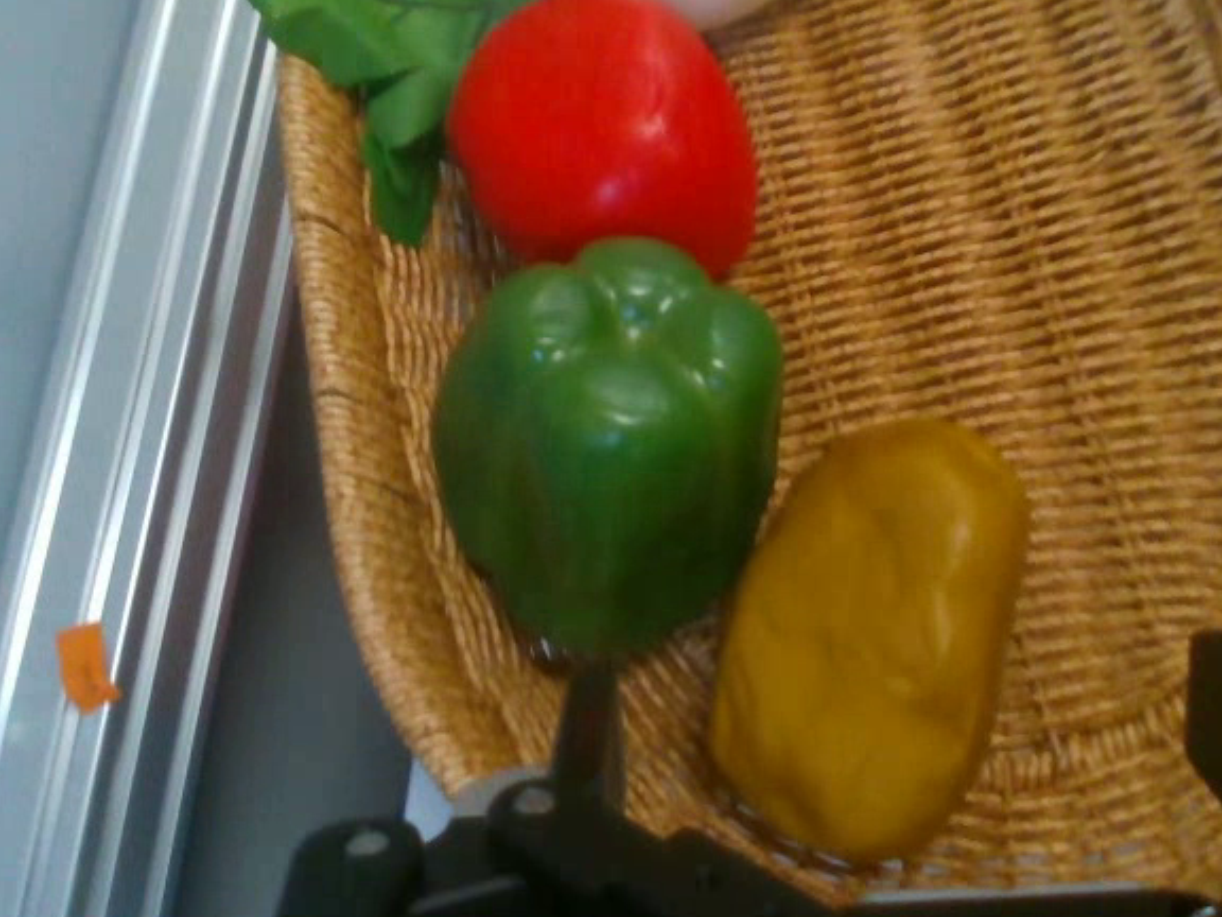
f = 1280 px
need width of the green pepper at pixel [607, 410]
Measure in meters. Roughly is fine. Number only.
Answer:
0.07
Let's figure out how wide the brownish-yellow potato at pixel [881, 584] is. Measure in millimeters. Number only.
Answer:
55
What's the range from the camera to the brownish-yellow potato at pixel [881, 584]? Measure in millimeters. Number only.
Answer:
255
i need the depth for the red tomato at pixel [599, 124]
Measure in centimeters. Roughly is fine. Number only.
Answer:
29
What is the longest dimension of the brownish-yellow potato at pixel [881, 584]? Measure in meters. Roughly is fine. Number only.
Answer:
0.09
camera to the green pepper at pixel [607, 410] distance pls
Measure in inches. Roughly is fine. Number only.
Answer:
10
